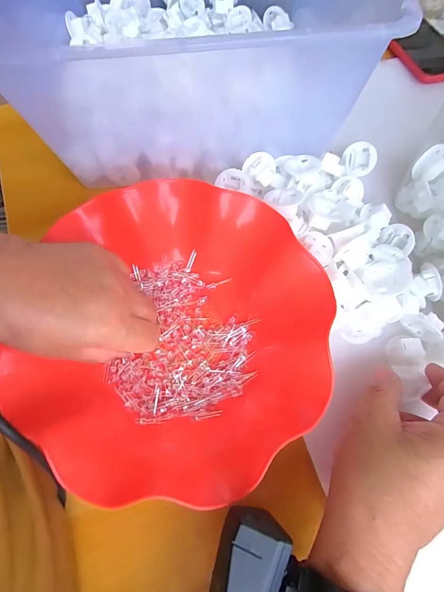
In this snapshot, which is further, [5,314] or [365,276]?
[365,276]

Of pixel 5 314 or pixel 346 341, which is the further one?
pixel 346 341

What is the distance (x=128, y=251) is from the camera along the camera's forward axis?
29.2 centimetres

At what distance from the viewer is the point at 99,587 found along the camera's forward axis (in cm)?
22.0

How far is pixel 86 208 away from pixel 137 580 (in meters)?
0.277

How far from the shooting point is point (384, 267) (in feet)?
0.848

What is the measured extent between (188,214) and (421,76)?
351 millimetres

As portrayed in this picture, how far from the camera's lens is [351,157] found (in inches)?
13.20

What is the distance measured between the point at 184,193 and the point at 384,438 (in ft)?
0.747

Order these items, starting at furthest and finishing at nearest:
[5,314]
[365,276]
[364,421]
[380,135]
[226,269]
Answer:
[380,135]
[226,269]
[365,276]
[364,421]
[5,314]

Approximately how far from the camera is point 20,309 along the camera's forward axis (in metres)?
0.181

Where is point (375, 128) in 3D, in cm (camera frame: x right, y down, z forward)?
(21.8, -23.8, 45.9)

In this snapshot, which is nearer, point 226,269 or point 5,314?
point 5,314

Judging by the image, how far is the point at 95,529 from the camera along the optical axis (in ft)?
0.757

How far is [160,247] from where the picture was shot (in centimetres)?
29.5

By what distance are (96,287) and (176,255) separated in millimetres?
106

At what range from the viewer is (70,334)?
0.197 m

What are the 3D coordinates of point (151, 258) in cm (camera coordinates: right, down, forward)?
(-6.5, -3.5, 29.8)

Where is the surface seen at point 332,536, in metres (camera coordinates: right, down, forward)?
(0.058, 0.126, 0.170)

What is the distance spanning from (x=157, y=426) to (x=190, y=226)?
16.8cm

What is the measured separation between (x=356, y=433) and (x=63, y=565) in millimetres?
205

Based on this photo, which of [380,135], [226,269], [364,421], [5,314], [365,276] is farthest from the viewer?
[380,135]

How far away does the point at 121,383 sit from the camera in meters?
0.264
